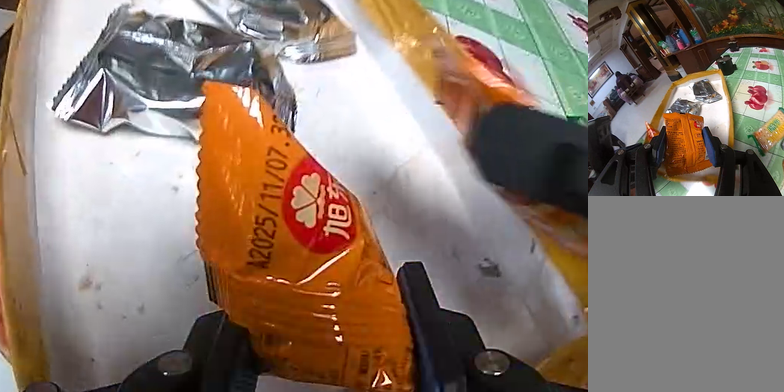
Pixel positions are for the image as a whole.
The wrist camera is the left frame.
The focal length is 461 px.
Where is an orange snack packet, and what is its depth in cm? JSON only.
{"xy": [293, 251], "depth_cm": 9.0}
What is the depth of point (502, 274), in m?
0.189
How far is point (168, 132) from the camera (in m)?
0.169
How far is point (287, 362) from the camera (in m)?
0.093
